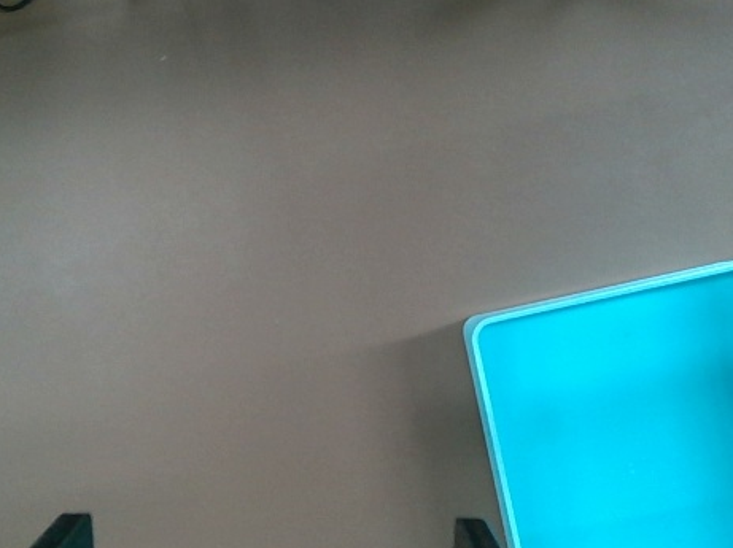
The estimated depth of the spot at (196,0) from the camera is 51.1 centimeters.
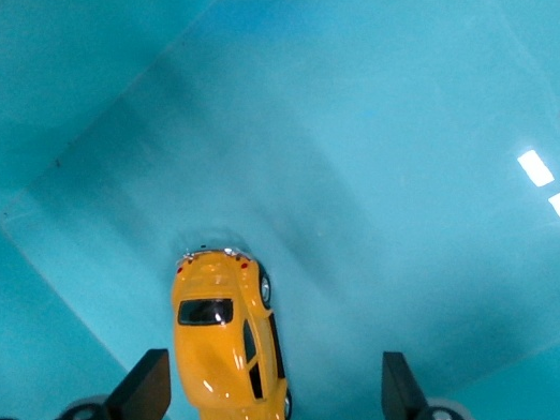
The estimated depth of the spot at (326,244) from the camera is 20.0 centimeters.
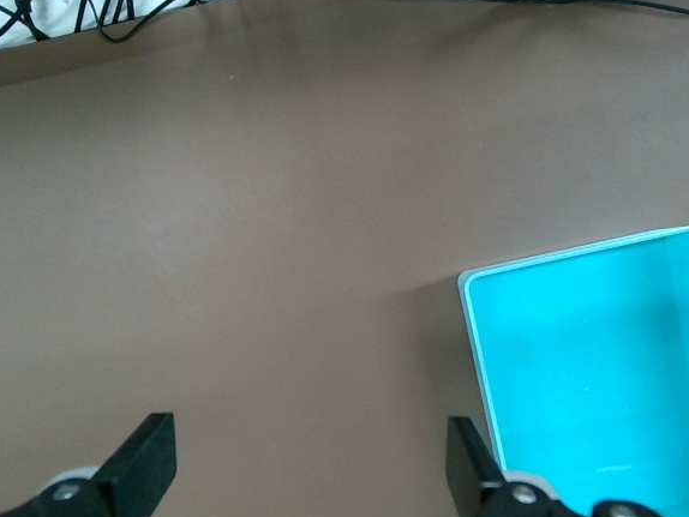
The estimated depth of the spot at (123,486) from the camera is 11.6 centimeters.
